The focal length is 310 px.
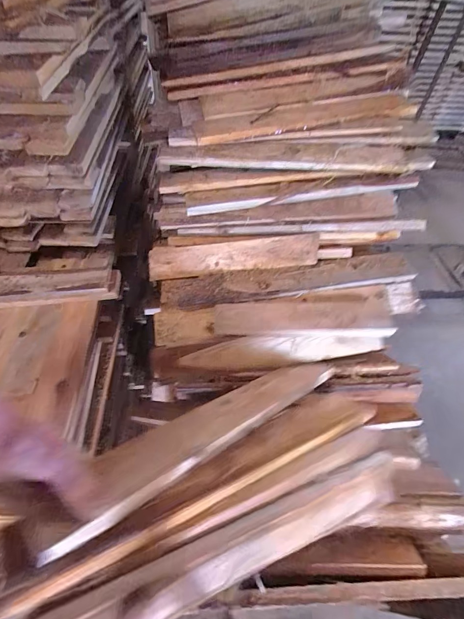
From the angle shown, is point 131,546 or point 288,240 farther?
point 288,240

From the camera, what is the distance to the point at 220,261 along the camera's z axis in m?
0.643

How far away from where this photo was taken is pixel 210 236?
2.175ft

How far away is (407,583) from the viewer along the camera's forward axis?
1.760 feet

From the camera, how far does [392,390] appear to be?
0.685m

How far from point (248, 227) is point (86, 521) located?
548 mm

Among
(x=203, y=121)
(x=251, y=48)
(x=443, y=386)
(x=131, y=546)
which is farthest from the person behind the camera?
(x=443, y=386)

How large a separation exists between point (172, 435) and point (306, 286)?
16.56 inches

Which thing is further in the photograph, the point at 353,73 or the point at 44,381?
the point at 353,73

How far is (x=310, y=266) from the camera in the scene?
668mm

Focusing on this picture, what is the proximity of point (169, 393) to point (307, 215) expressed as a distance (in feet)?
1.695

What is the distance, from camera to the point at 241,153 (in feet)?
2.117

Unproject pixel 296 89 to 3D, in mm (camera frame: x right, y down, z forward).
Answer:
(142, -498, 670)

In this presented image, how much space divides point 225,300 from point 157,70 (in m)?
0.709

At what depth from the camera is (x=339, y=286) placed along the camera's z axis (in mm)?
668

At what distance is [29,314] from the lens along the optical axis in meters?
0.557

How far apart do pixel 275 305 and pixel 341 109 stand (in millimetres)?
466

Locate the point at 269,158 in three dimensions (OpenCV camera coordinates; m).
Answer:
(0.078, -0.332, 0.658)

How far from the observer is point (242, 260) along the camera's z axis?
64.6 cm

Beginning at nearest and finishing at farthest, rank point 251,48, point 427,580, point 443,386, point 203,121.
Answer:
point 427,580 < point 203,121 < point 251,48 < point 443,386

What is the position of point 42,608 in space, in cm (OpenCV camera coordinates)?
(-13.5, 20.8, 22.6)

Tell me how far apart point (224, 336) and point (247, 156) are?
1.259 ft

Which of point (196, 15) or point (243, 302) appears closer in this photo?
point (243, 302)
